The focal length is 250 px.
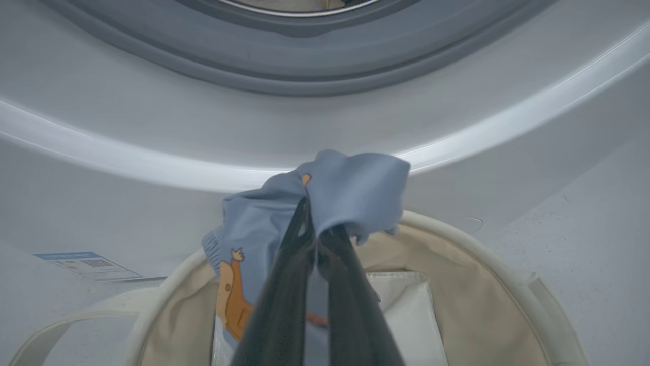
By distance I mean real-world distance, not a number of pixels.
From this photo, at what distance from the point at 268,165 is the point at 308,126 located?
0.049 metres

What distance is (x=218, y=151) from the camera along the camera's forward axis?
184 mm

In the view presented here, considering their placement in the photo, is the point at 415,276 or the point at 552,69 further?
the point at 415,276

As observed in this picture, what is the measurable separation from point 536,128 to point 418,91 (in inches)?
3.68

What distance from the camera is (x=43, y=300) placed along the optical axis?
0.333m

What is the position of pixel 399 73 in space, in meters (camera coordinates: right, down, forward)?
(0.046, -0.063, 0.148)

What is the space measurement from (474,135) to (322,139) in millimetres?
117

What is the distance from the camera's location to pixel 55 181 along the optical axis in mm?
161

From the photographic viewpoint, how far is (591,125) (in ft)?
0.578

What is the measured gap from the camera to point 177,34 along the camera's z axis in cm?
12.3

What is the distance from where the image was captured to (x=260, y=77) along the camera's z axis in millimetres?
144

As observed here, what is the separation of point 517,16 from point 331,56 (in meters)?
0.100

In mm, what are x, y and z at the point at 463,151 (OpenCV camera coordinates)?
(110, -22, 192)

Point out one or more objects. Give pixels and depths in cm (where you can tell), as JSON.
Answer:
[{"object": "washing machine", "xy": [304, 132], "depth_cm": 18.1}, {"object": "clothes", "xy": [356, 190]}, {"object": "blue label", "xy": [87, 262], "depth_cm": 27.2}]

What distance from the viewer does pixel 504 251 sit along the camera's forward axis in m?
0.450

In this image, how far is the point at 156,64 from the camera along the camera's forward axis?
0.127 m

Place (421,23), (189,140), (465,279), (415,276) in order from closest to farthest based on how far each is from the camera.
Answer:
1. (421,23)
2. (189,140)
3. (465,279)
4. (415,276)

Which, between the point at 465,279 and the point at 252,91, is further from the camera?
the point at 465,279
